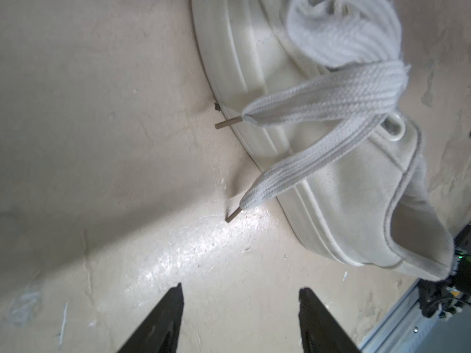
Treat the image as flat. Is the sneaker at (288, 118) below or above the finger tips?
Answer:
The sneaker at (288, 118) appears above the finger tips in the image.
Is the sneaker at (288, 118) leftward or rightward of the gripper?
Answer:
From what I can see, right.
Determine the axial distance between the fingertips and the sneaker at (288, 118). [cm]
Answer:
Still 4.3 centimetres.
